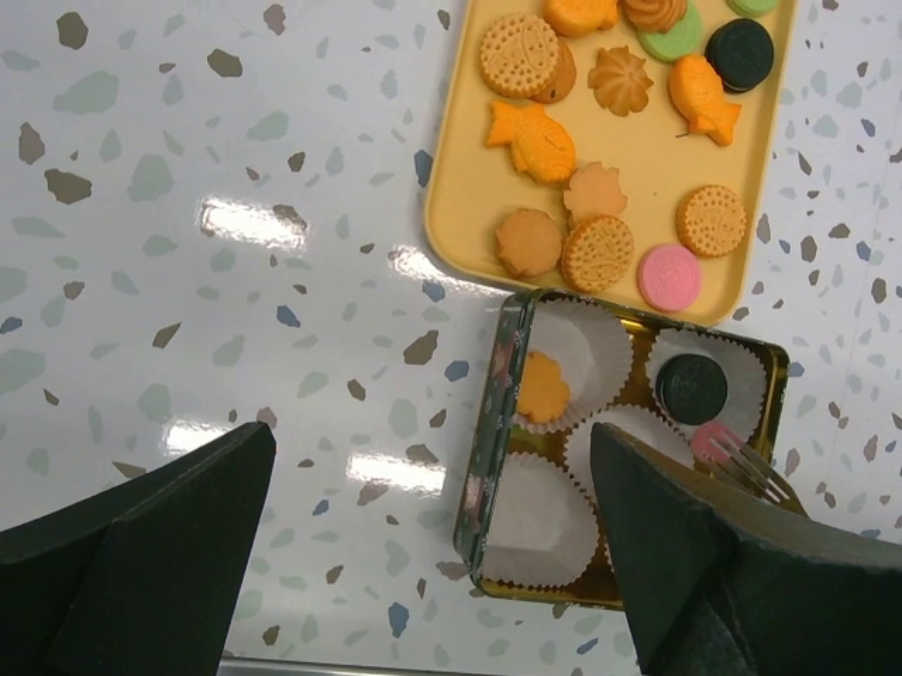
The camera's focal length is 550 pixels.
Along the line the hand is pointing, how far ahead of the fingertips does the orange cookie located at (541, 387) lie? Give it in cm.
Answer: Approximately 11.6 cm
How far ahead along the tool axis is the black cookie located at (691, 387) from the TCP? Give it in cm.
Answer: Approximately 13.2 cm
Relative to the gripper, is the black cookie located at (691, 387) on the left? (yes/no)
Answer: No
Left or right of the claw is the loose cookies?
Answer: Right
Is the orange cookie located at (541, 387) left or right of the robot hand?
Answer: Right
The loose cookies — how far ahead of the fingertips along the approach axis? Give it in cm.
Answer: Approximately 21.2 cm
